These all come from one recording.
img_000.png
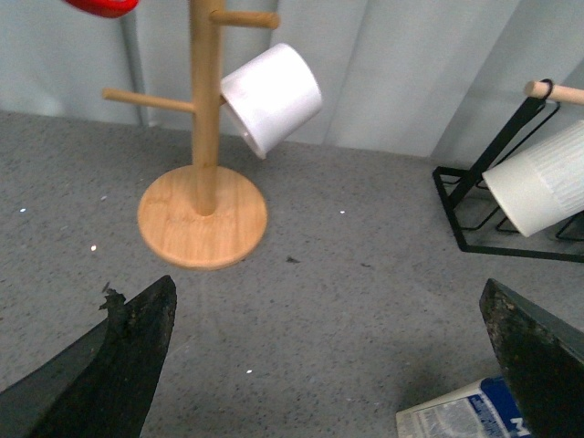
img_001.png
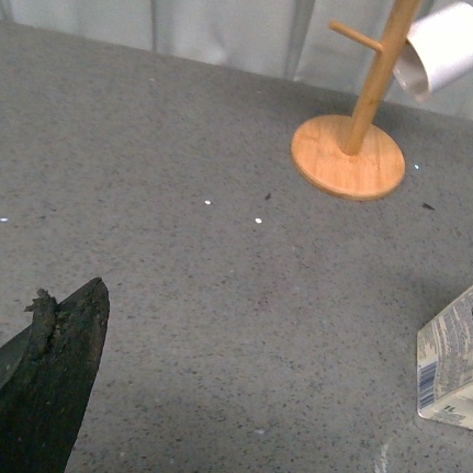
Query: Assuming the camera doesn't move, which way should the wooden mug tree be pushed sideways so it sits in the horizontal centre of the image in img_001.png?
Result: left
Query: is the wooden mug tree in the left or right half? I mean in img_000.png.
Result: left
